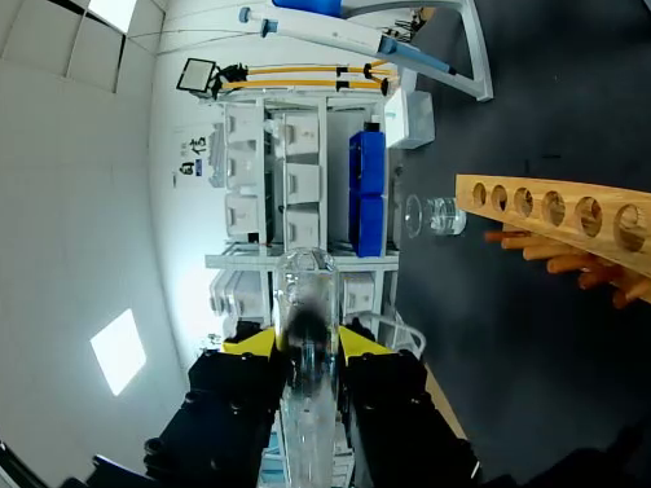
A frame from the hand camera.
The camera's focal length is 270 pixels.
### Looking at this photo, what's the depth of the surface at (504, 155)? Answer in a sentence.
I'd estimate 0.9 ft.

### How far is the surface at (241, 131) from where the picture was taken? Tell me briefly.
Around 5.5 ft.

### Camera-to-surface at (366, 111) range? Answer in a sentence.
Its depth is about 6.7 ft.

### If I drew a straight line from the surface at (504, 155) to the surface at (280, 237), how long would it be? Answer in a sentence.
It's about 7.0 ft.

